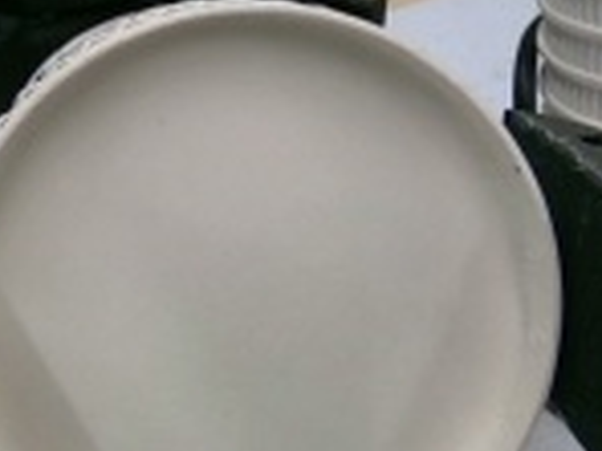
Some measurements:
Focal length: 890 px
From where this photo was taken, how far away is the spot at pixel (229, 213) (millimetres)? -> 84
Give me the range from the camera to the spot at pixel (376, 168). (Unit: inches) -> 3.4
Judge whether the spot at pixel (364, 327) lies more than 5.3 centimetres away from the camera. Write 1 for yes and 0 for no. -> 1
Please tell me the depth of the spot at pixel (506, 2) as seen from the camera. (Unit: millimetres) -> 630
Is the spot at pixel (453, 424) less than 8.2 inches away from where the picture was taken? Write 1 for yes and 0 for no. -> 1
